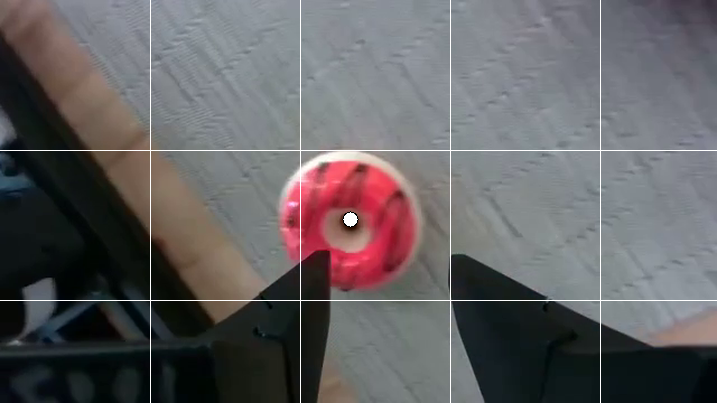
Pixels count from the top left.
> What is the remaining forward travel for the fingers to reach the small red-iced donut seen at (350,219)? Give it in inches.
Approximately 0.9in.
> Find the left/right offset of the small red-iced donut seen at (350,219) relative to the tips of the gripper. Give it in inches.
Close to 0.6in left.
